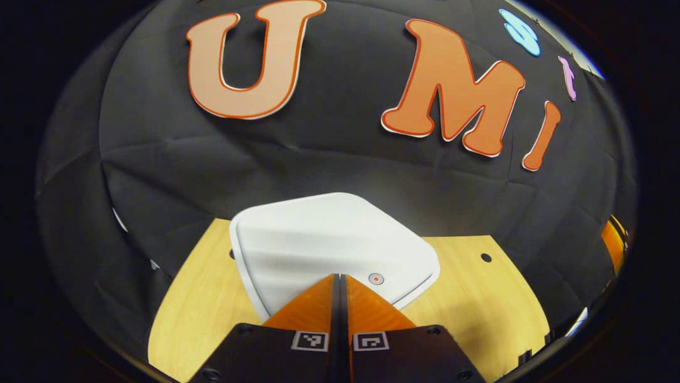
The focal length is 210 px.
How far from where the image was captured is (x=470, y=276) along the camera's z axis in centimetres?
52.2

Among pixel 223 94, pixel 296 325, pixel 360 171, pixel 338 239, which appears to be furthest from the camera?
pixel 360 171

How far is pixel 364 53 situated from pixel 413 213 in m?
0.493

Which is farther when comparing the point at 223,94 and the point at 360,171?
the point at 360,171

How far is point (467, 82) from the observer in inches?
11.95

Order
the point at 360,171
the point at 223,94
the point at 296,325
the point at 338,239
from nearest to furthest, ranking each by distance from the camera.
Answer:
the point at 296,325
the point at 338,239
the point at 223,94
the point at 360,171

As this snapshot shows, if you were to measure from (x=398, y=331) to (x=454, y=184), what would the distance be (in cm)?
53.9

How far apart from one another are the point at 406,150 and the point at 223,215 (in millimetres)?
587

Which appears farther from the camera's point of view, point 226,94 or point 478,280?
point 478,280

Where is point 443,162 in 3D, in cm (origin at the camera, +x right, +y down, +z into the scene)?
(25.5, -8.3, 44.8)

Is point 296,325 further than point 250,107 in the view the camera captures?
No

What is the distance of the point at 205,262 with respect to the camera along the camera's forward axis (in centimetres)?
46.0

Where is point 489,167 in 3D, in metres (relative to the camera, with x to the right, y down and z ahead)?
(0.427, -0.080, 0.459)

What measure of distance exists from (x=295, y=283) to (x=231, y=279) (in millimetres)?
405

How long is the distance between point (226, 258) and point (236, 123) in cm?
42.4

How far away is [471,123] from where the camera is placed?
14.67 inches

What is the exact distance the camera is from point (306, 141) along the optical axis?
395mm

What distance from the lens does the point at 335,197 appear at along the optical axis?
1.071 ft

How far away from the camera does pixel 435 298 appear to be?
452 mm

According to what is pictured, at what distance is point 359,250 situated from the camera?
0.221 meters

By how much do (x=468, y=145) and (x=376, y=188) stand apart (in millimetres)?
266

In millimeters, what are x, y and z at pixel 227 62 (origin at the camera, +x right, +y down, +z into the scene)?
(-209, -280, 260)

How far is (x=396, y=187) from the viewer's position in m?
0.494
